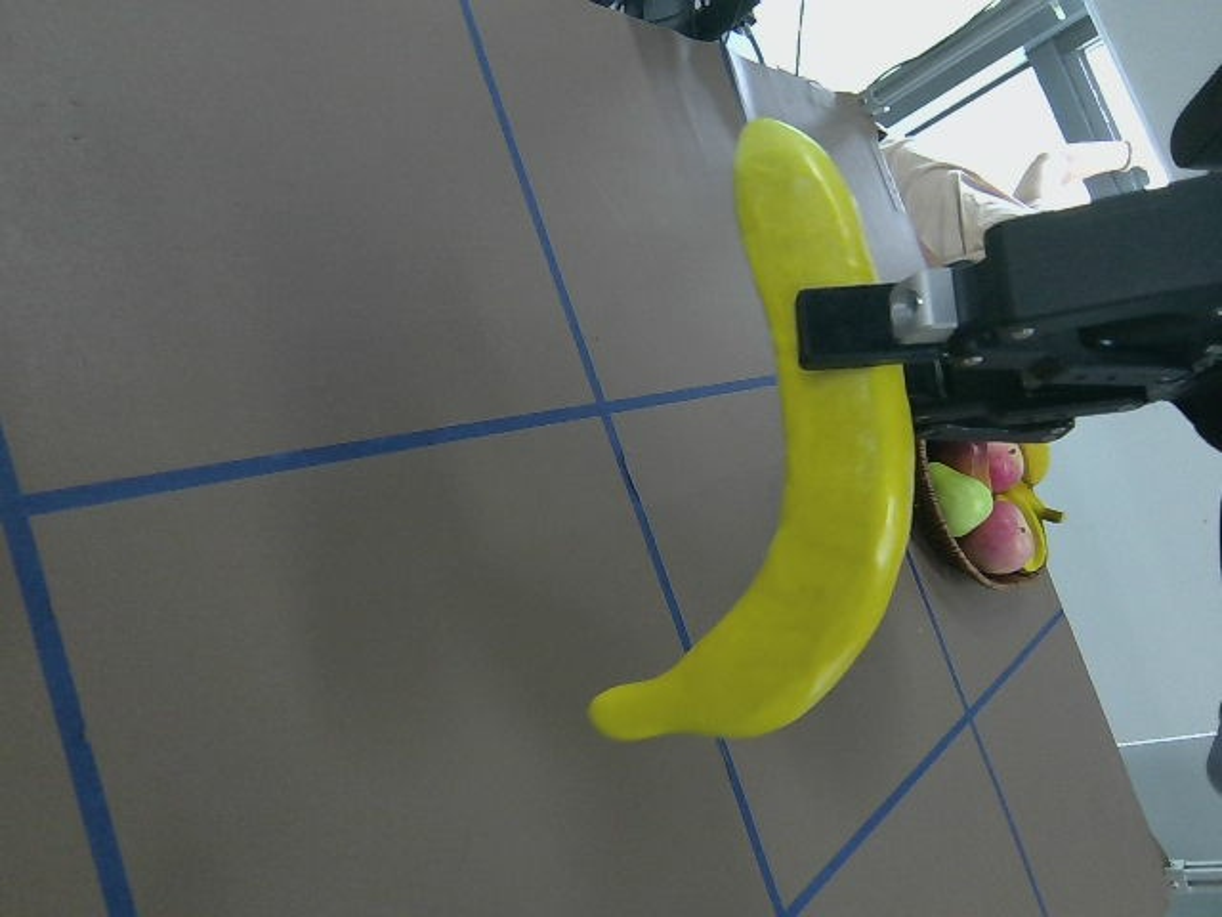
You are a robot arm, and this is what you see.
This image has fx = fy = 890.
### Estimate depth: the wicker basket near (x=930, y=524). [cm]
roughly 98.5 centimeters

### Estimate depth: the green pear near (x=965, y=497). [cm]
roughly 96.5 centimeters

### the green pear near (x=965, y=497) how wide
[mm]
roughly 54 millimeters

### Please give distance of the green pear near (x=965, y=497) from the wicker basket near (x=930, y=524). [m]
roughly 0.048 meters

